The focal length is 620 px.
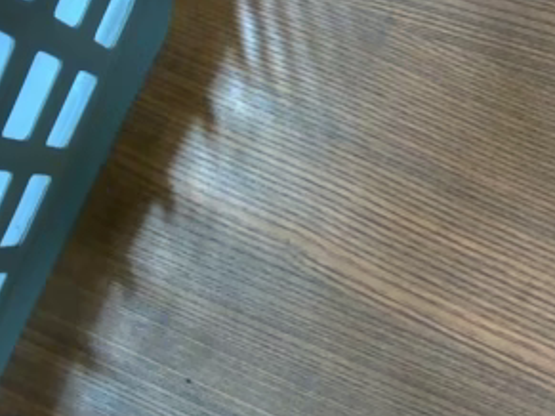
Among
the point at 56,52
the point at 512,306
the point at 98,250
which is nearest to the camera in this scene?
the point at 56,52

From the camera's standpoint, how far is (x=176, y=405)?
25.1cm

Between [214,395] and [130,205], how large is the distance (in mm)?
84

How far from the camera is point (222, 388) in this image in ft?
0.807

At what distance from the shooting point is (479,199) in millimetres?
223

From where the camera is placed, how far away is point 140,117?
0.264 m

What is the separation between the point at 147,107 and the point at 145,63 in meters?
0.017

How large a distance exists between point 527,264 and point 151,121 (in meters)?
0.159

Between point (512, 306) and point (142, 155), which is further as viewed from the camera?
point (142, 155)

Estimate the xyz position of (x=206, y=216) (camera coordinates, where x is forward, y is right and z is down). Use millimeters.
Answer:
(253, -27, 4)

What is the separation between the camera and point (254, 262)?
24.6cm

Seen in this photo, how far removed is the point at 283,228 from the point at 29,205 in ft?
0.291

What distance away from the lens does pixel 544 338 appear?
0.213 metres

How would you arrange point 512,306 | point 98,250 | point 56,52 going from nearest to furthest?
point 56,52 < point 512,306 < point 98,250

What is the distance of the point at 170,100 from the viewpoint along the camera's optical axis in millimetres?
261

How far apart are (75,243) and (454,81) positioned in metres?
0.167

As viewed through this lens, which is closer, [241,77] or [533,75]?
[533,75]

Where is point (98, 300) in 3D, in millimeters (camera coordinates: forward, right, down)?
(264, -73, 38)

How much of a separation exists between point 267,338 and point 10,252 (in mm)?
95

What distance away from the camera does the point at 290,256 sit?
242 mm

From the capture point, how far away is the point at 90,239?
0.874ft

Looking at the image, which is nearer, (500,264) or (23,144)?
(23,144)

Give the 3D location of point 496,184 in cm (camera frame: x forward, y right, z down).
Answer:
(22.2, 8.1, -0.9)
